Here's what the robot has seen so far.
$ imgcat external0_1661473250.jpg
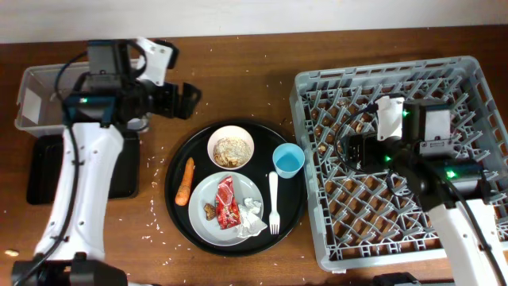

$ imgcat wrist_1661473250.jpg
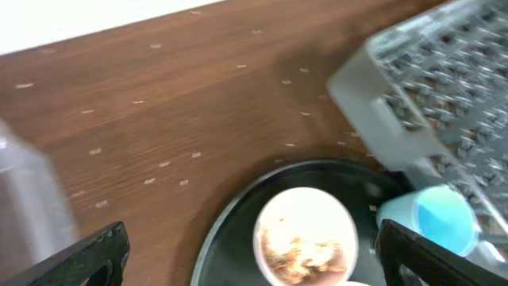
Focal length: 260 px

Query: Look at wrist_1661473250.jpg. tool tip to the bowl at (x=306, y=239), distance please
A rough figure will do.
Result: about 0.24 metres
